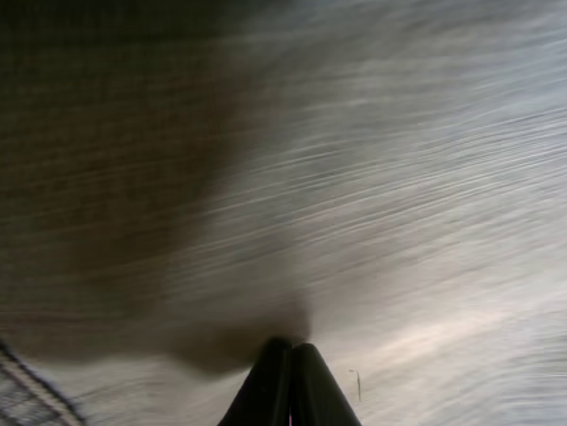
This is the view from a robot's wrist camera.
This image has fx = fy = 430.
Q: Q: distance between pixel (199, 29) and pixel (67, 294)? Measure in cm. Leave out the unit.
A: 5.1
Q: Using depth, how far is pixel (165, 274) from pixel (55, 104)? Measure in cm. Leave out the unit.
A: 3.5
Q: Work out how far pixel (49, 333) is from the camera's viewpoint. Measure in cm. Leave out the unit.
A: 7.9
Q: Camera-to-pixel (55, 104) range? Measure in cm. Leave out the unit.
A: 6.4
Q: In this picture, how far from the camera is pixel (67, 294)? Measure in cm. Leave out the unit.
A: 7.7
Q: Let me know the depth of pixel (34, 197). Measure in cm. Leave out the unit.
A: 6.9
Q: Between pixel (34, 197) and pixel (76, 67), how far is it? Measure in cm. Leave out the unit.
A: 2.2
